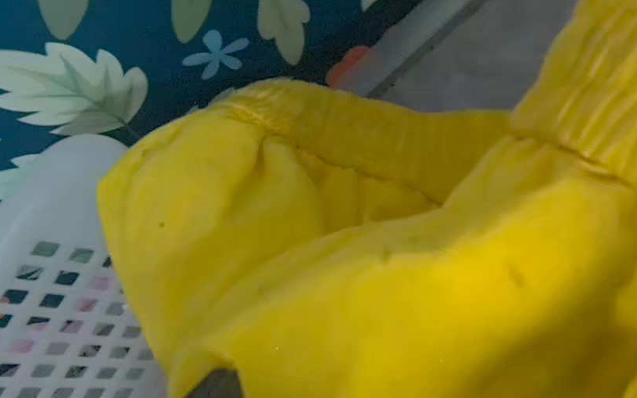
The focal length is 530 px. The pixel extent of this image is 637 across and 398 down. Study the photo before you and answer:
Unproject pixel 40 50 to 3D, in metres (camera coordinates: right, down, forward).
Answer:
(-0.106, -0.057, 0.235)

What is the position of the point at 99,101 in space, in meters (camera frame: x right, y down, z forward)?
(-0.095, -0.044, 0.267)

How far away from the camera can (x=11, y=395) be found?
27.6 cm

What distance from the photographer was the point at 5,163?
27.5 centimetres

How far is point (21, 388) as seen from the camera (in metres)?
0.281

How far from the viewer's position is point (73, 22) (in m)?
0.230

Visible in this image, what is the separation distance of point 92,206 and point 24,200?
0.024 meters

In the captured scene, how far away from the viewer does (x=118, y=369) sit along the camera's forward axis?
295mm

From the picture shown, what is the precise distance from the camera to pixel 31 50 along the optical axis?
0.233 metres

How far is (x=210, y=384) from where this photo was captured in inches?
3.91

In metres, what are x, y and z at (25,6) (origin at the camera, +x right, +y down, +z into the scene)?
(-0.104, -0.068, 0.217)

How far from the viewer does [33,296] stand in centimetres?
25.8

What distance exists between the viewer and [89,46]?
24.2cm
